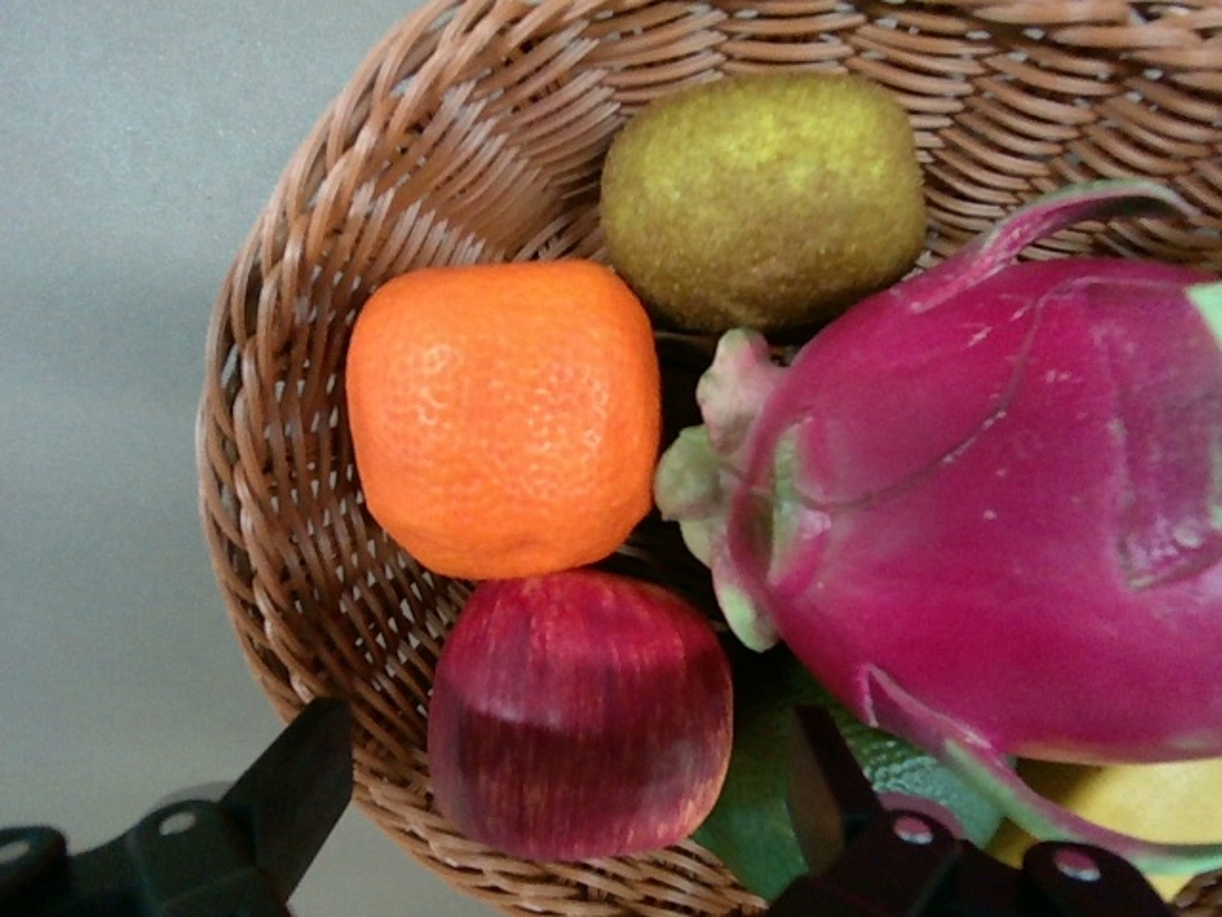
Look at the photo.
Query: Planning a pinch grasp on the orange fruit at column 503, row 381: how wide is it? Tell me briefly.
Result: 63 mm or so.
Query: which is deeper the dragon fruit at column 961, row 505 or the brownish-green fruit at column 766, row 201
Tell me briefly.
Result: The brownish-green fruit is deeper.
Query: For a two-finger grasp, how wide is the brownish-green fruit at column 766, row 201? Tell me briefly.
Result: Somewhere near 64 mm.
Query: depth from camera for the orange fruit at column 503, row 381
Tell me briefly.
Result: It's about 139 mm away.
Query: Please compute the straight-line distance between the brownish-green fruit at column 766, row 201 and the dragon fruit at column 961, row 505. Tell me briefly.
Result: Around 66 mm.
